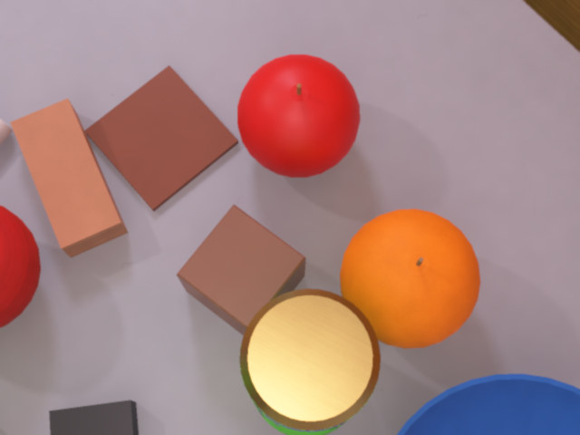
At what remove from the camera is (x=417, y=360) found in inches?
20.58

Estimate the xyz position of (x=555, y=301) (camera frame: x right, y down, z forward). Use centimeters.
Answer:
(16.3, 5.1, 53.2)

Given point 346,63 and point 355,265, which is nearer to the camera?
point 355,265

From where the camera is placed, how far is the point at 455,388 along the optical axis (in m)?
0.474

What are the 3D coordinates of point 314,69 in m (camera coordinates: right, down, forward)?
(0.014, -0.086, 0.504)

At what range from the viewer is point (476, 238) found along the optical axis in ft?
1.783

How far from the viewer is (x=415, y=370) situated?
52.1 centimetres

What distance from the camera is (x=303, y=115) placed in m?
0.494

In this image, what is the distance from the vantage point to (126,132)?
0.558 metres

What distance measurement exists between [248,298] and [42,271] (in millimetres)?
143

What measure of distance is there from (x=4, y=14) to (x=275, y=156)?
8.88 inches

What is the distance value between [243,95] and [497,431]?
9.70 inches

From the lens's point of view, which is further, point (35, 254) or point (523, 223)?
point (523, 223)

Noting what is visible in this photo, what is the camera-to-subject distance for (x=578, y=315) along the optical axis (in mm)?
530

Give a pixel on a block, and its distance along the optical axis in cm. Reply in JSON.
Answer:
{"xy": [68, 178], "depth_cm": 52.9}

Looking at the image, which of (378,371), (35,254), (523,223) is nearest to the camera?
(378,371)

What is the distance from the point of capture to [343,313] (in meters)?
0.407

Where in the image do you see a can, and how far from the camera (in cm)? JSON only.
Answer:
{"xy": [309, 362], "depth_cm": 40.1}

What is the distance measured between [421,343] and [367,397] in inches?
3.51
